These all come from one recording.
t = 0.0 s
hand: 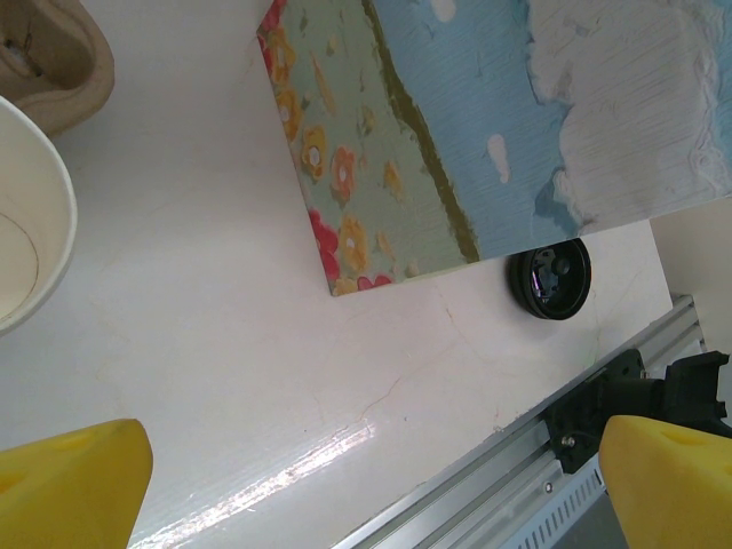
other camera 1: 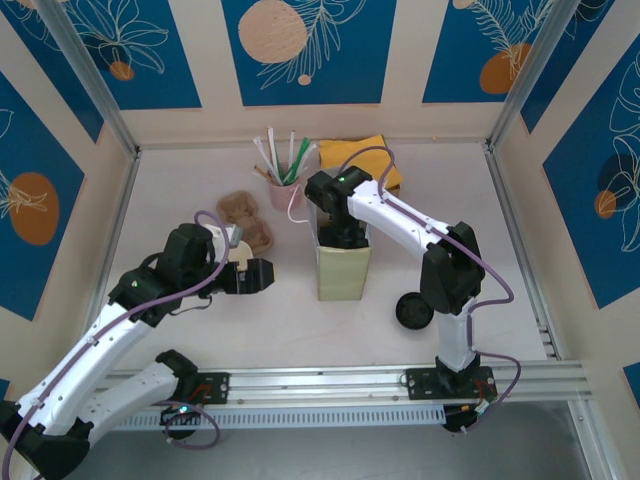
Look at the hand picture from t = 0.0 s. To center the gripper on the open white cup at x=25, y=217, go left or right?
left
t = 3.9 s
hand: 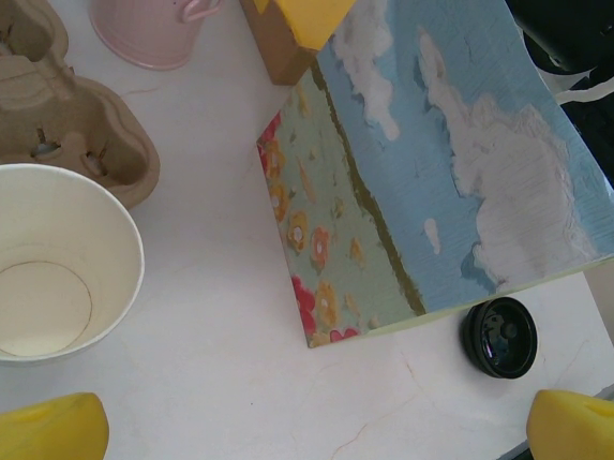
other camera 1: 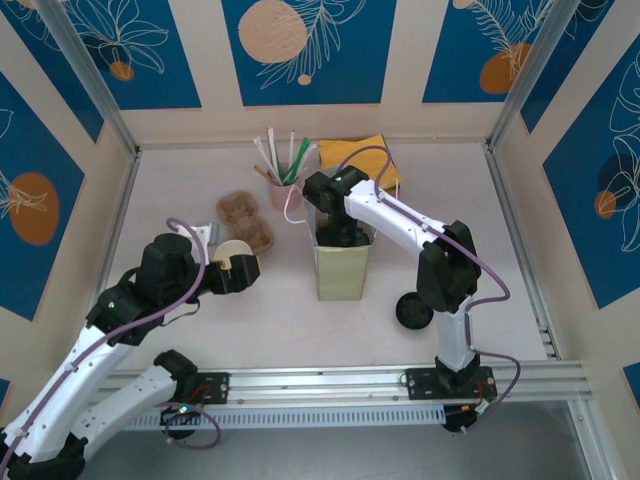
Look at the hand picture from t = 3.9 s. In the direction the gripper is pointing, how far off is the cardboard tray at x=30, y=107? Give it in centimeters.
21.8
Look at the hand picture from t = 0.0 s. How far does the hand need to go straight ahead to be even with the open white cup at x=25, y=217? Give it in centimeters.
12.7
